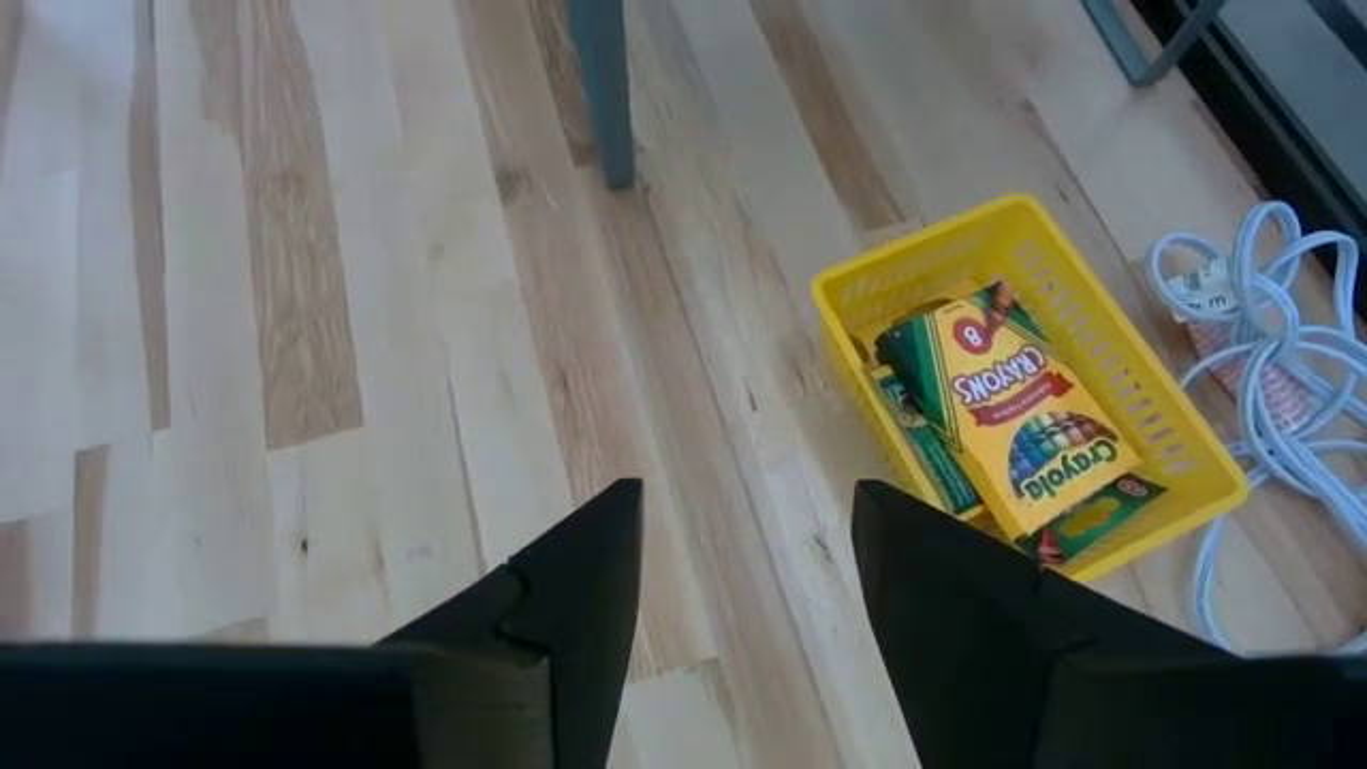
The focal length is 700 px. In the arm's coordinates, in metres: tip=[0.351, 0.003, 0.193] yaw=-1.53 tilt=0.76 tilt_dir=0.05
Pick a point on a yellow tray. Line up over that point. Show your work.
Yellow tray: pixel (998, 244)
Where the gripper would land: (712, 617)
Gap right in the picture ≈ 0.134 m
Gap up in the picture ≈ 0.163 m
Picture right, in the arm's axes = (cos(yaw), sin(yaw)) = (cos(-1.53), sin(-1.53)) = (0.041, -0.999)
Picture up, in the arm's axes = (-sin(yaw), cos(yaw)) = (0.999, 0.041)
Move = gap right * picture right + gap up * picture up = 0.134 * (0.041, -0.999) + 0.163 * (0.999, 0.041) = (0.168, -0.127) m
Goal = tip + move = (0.351, 0.003) + (0.168, -0.127) = (0.519, -0.124) m
Distance to move = sqrt(0.168^2 + (-0.127)^2) = 0.211 m
Lined up already (within 0.02 m)? 0.211 >= 0.02, so no
